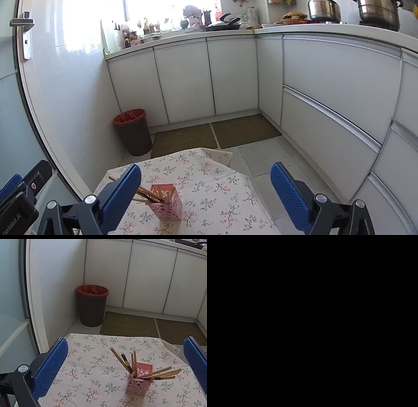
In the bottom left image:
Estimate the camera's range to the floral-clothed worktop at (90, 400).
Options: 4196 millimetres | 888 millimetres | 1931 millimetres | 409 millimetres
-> 409 millimetres
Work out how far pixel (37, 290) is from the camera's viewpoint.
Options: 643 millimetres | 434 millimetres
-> 434 millimetres
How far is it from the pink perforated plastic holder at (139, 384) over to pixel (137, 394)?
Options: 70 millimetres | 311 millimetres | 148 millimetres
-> 70 millimetres
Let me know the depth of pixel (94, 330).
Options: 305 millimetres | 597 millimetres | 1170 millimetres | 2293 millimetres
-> 1170 millimetres
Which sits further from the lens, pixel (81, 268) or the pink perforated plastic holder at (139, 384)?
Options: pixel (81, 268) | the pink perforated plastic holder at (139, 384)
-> pixel (81, 268)
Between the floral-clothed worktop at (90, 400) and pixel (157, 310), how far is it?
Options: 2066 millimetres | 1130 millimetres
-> 1130 millimetres
